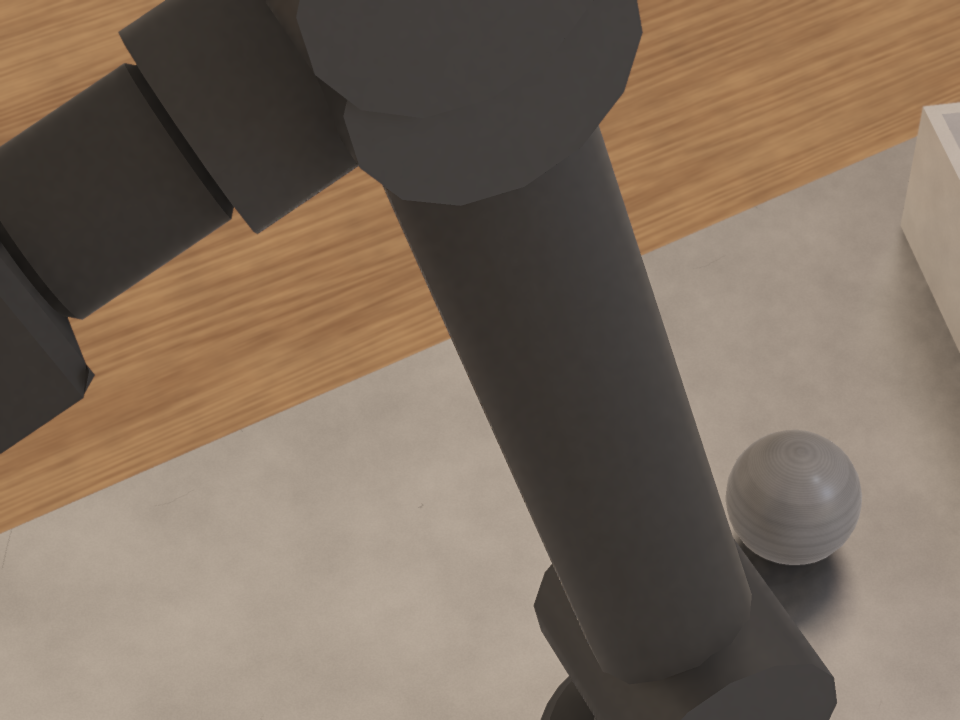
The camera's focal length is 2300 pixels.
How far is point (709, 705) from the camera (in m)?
0.778
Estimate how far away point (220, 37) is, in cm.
54.2
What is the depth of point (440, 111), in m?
0.540
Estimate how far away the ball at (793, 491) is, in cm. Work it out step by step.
Physical span ~ 5.6 cm
Edges: (793, 430), (793, 564)
Span in the image = 564 - 430 = 134 px
Distance = focal length * physical span / span in the image = 2300 * 5.6 / 134 = 96.1 cm
